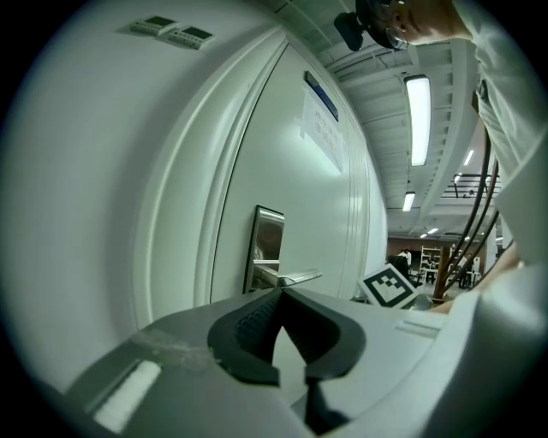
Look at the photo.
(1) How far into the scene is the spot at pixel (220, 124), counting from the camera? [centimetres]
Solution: about 17.1 centimetres
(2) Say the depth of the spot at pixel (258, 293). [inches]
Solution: about 3.6 inches
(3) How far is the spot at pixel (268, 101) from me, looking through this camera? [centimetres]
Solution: about 24.8 centimetres
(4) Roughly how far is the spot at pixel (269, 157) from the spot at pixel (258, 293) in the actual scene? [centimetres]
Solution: about 25.0 centimetres
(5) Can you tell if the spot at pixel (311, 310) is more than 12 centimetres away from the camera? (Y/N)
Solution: N
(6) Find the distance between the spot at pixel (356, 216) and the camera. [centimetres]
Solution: about 64.3 centimetres
